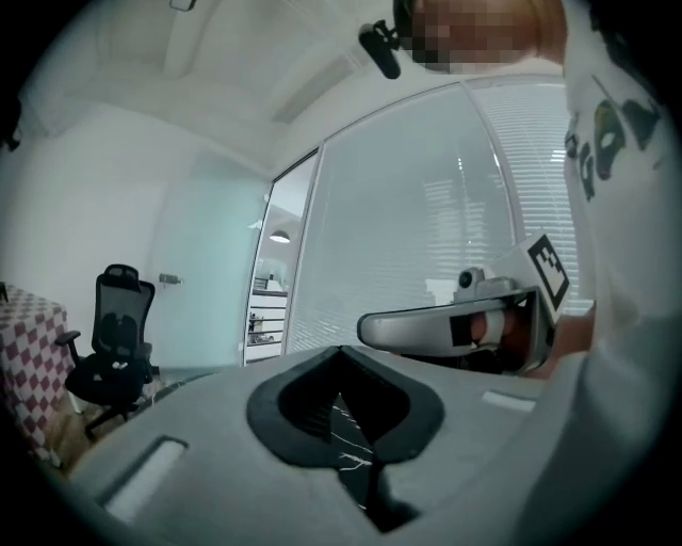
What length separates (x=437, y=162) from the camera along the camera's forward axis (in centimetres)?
58.7

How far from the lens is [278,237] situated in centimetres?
248.6

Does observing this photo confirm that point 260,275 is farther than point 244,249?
Yes

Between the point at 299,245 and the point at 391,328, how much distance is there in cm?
106.4

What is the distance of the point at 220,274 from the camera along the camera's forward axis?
1466 millimetres

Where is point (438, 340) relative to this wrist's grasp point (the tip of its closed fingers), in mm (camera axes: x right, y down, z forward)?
(51, -11, -28)

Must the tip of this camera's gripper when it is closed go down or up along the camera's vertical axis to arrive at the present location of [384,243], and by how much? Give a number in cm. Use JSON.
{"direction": "up", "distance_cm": 16.9}

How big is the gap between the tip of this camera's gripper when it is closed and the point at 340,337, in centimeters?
71.0

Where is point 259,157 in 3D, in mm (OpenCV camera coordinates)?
(-1053, -1484, 1740)

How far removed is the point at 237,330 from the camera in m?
1.58

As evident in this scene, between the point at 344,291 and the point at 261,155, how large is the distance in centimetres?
218.8

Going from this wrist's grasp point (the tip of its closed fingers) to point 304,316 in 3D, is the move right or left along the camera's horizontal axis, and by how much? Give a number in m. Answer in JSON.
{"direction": "left", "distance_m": 0.222}

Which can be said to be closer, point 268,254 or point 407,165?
point 407,165

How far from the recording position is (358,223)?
32.15 inches

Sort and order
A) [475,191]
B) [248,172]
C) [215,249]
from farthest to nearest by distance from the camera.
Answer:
[248,172]
[215,249]
[475,191]

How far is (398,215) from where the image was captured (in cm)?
68.1

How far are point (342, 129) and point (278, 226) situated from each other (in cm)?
172.3

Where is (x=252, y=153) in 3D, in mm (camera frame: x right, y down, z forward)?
(-1127, -1508, 1656)

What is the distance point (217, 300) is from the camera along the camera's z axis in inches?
56.68

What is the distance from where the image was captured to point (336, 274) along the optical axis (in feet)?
2.80

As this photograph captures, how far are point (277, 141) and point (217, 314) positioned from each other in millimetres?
2466

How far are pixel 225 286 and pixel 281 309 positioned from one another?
1.13m

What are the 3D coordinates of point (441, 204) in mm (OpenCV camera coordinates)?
(419, -266, 563)

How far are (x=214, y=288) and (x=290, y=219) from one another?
155.3 cm

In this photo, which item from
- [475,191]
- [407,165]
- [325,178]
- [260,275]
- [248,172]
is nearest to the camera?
[475,191]

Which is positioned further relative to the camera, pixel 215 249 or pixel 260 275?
pixel 260 275

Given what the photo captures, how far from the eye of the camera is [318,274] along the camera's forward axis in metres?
0.94
